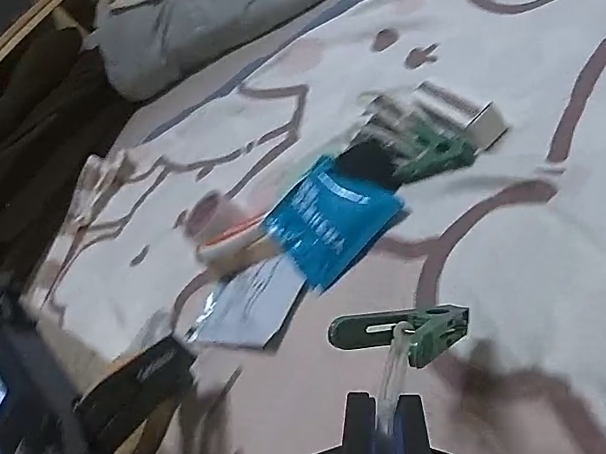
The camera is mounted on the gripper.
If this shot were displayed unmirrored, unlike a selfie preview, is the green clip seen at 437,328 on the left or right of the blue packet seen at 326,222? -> right
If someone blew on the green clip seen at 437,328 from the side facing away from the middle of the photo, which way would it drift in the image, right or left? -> left
